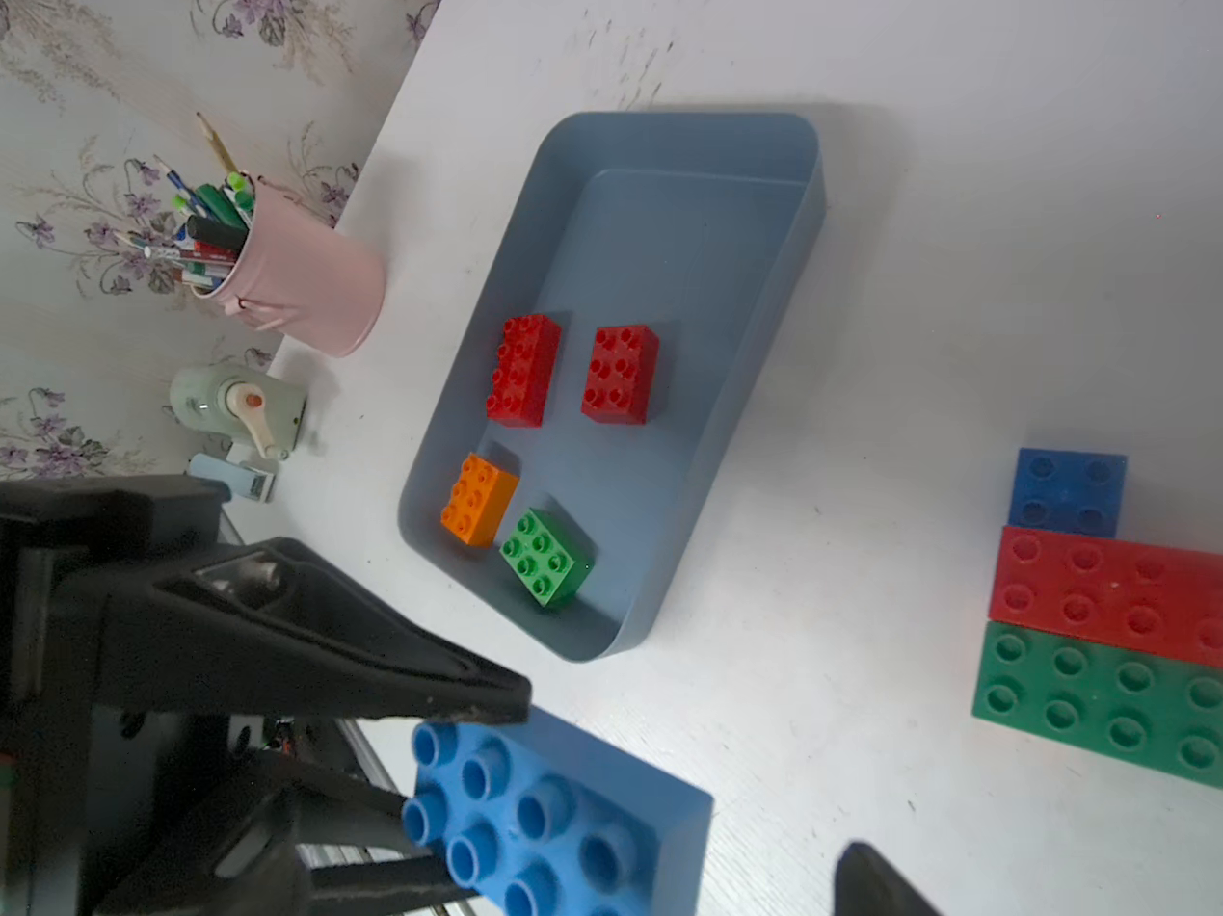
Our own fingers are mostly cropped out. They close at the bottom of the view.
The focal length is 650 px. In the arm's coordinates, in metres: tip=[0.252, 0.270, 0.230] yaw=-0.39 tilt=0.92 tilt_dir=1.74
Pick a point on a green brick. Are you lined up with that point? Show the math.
Green brick: at (1150, 710)
Where the gripper would land if lowered vertically: (634, 851)
Gap right in the picture ≈ 0.090 m
Gap up in the picture ≈ 0.024 m
Picture right, in the arm's axes = (cos(yaw), sin(yaw)) = (cos(-0.39), sin(-0.39)) = (0.925, -0.380)
Picture up, in the arm's axes = (-sin(yaw), cos(yaw)) = (0.380, 0.925)
Move = gap right × picture right + gap up × picture up = 0.090 × (0.925, -0.380) + 0.024 × (0.380, 0.925) = (0.092, -0.012) m
Target = tip + move = (0.252, 0.270) + (0.092, -0.012) = (0.344, 0.258) m
Length of the move = √(0.092² + (-0.012)²) = 0.093 m
Lined up (within 0.02 m)? 0.093 ≥ 0.02, so no
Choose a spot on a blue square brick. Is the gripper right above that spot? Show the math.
Blue square brick: at (559, 826)
Where the gripper would land if lowered vertically: (634, 851)
Gap right in the picture ≈ -0.015 m
Gap up in the picture ≈ 0.002 m
Picture right, in the arm's axes = (cos(yaw), sin(yaw)) = (cos(-0.39), sin(-0.39)) = (0.925, -0.380)
Picture up, in the arm's axes = (-sin(yaw), cos(yaw)) = (0.380, 0.925)
Move = gap right × picture right + gap up × picture up = -0.015 × (0.925, -0.380) + 0.002 × (0.380, 0.925) = (-0.013, 0.008) m
Target = tip + move = (0.252, 0.270) + (-0.013, 0.008) = (0.239, 0.278) m
Length of the move = √((-0.013)² + 0.008²) = 0.015 m
Lined up (within 0.02 m)? 0.015 < 0.02, so yes
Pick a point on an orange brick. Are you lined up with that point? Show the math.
Orange brick: at (482, 493)
Where the gripper would land if lowered vertically: (634, 851)
Gap right in the picture ≈ -0.201 m
Gap up in the picture ≈ 0.141 m
Picture right, in the arm's axes = (cos(yaw), sin(yaw)) = (cos(-0.39), sin(-0.39)) = (0.925, -0.380)
Picture up, in the arm's axes = (-sin(yaw), cos(yaw)) = (0.380, 0.925)
Move = gap right × picture right + gap up × picture up = -0.201 × (0.925, -0.380) + 0.141 × (0.380, 0.925) = (-0.132, 0.207) m
Target = tip + move = (0.252, 0.270) + (-0.132, 0.207) = (0.120, 0.477) m
Length of the move = √((-0.132)² + 0.207²) = 0.246 m
Lined up (within 0.02 m)? 0.246 ≥ 0.02, so no
